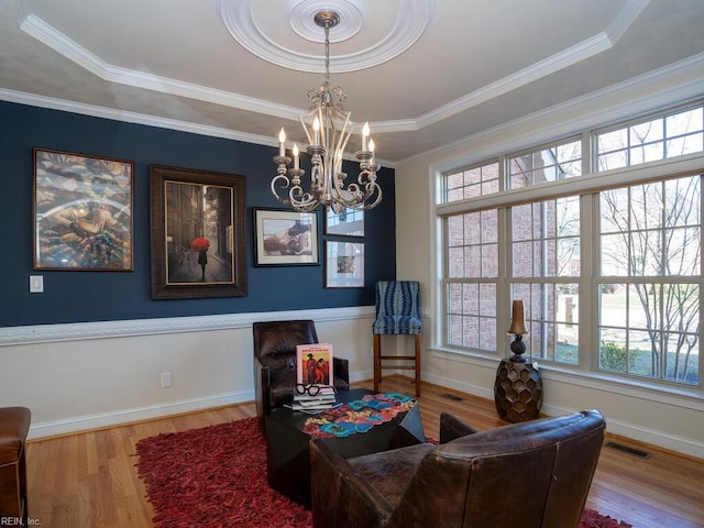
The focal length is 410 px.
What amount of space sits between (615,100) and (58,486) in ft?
14.9

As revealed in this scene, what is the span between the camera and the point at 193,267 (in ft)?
12.4

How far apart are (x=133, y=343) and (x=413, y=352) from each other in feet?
9.73

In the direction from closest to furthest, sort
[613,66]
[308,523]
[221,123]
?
[308,523]
[613,66]
[221,123]

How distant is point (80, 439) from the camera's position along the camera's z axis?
10.3 feet

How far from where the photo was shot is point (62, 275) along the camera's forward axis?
10.6ft

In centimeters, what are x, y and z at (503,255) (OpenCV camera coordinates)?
(147, -8, 401)

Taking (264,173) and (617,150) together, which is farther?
(264,173)

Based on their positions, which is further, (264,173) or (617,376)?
(264,173)

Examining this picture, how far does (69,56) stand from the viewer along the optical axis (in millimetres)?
2633

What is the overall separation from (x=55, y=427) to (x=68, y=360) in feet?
1.66

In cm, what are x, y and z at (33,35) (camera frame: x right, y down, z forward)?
(-184, -132, 239)

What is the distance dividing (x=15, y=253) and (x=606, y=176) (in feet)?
14.7

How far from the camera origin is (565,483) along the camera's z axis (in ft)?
3.77

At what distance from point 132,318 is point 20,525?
1.87 m

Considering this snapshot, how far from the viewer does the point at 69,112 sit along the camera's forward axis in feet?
10.8

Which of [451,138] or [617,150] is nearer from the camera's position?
[617,150]

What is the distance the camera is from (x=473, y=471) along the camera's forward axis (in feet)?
3.21

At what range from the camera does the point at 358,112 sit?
12.3 feet

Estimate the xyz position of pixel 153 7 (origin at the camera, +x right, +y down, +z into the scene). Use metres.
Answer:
(-1.09, -1.41, 2.28)

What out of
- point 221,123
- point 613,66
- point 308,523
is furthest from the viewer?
point 221,123

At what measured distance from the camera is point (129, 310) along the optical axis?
3518 millimetres

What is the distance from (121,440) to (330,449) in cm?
230
